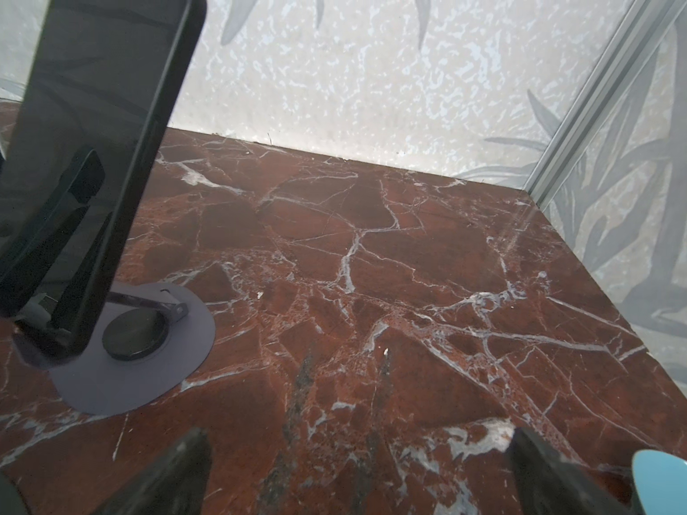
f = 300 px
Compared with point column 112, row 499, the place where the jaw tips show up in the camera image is higher.
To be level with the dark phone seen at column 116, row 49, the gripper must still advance 7cm.
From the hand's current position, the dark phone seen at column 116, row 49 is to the left.
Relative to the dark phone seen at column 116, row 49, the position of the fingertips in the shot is lower.
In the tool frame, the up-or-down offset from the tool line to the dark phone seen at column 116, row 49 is 11cm up.
